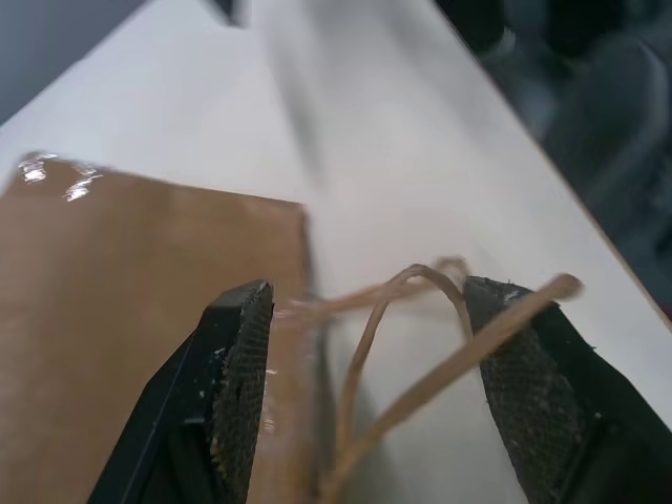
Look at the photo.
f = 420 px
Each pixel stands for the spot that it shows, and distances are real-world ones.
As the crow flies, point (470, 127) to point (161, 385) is six inches.
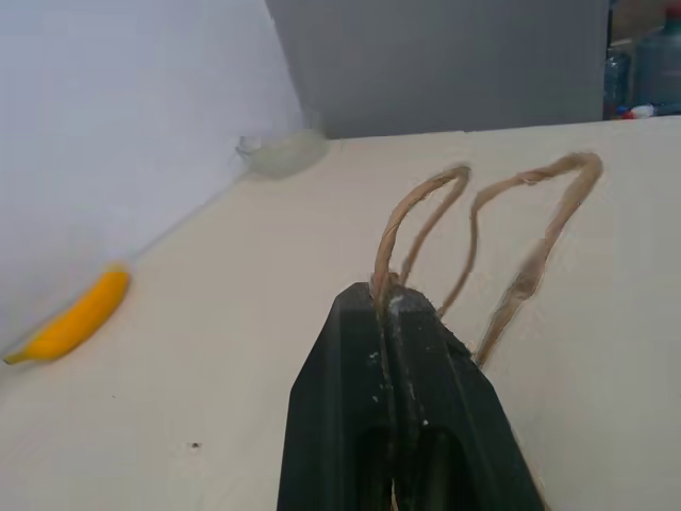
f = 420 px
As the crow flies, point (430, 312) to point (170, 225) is twenty-seven inches.
